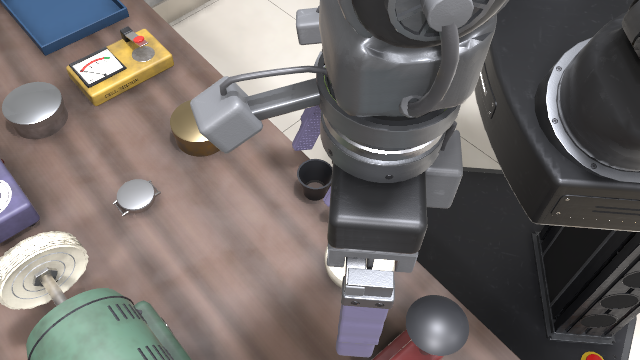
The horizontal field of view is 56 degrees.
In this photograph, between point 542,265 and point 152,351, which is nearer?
point 152,351

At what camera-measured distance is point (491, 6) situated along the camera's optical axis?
211mm

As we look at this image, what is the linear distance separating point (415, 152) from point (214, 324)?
0.389 meters

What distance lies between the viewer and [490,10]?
213mm

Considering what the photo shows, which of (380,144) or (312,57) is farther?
(312,57)

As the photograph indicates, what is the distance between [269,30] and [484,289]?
1.200m

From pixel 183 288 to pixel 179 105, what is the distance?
230mm

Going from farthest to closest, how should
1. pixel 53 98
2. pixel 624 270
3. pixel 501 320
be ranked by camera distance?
pixel 501 320 > pixel 624 270 > pixel 53 98

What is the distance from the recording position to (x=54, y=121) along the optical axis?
0.726m

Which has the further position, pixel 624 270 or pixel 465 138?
pixel 465 138

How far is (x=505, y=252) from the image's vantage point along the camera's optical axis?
1285 mm

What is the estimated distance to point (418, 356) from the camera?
0.473 m

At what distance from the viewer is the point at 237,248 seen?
65.4cm

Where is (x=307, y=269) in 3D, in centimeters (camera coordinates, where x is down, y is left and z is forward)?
(9.6, 1.3, 64.2)

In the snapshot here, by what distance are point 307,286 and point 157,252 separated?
16.7cm

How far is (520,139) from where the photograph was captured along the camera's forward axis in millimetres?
621

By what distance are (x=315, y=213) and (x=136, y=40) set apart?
0.327 meters

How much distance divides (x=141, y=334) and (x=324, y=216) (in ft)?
0.896

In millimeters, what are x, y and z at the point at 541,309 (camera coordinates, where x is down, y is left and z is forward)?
(262, -448, 1213)

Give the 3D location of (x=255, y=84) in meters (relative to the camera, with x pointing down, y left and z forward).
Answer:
(-0.301, 0.203, 1.891)

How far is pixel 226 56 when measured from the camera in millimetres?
1959

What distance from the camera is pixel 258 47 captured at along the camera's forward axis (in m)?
1.987

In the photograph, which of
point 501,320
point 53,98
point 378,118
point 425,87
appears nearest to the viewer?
point 425,87
